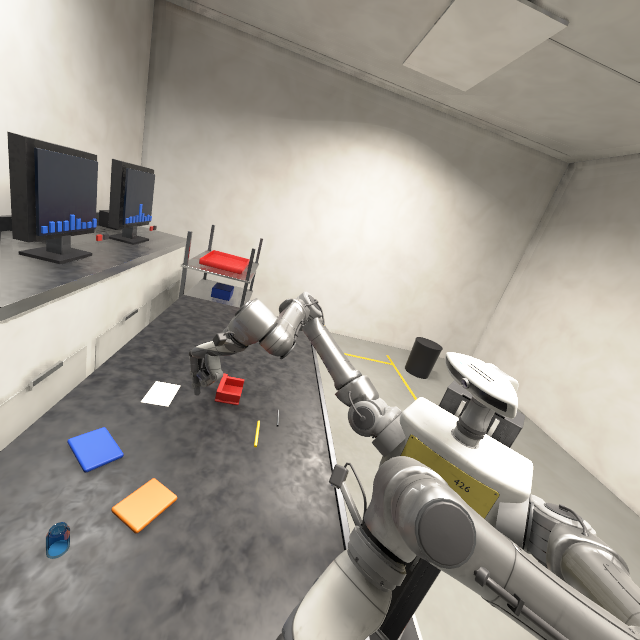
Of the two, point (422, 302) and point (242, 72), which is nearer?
point (242, 72)

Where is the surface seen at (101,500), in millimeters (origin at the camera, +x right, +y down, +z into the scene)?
(-513, 424, 706)

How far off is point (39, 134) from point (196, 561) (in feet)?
9.506

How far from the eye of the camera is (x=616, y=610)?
1.299 ft

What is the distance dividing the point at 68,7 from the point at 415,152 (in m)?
3.437

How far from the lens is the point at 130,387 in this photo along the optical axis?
1078 millimetres

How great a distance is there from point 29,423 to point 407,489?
1.981 metres

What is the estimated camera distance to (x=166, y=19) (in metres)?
3.141

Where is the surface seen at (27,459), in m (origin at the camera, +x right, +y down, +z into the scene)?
(-0.725, 0.346, 0.745)

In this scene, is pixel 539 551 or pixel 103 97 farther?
pixel 103 97

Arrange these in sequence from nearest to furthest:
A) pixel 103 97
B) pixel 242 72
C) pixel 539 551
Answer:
pixel 539 551 < pixel 103 97 < pixel 242 72

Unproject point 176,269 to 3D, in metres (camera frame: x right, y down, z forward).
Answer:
(-1.547, -0.544, 3.242)

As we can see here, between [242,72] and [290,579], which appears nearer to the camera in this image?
[290,579]

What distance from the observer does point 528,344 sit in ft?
13.206

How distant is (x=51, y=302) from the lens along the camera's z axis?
4.803ft

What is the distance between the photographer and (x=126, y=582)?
58.4 cm

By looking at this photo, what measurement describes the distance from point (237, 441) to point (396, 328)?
399.4 centimetres

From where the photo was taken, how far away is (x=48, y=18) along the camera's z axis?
197.8cm

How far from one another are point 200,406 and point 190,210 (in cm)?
342.9

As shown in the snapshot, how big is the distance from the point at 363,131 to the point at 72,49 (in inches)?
110.04

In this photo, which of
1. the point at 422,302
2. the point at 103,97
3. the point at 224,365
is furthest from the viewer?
the point at 422,302

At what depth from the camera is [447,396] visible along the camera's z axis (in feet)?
2.905

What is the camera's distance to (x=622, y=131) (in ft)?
9.644
